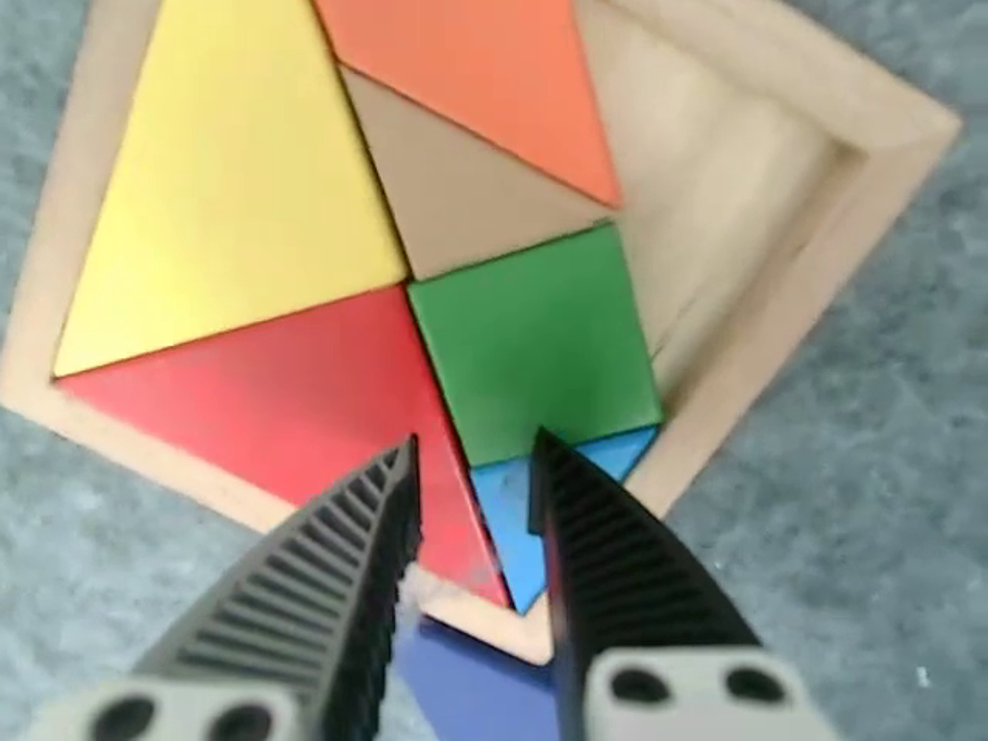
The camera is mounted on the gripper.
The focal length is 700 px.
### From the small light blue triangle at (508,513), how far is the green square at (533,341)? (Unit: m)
0.03

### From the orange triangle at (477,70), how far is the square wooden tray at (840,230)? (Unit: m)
0.06

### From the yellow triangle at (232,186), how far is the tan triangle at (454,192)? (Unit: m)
0.03

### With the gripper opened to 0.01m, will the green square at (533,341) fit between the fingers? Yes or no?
No.

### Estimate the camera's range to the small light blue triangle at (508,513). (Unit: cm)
13

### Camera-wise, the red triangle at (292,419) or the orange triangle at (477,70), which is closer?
orange triangle

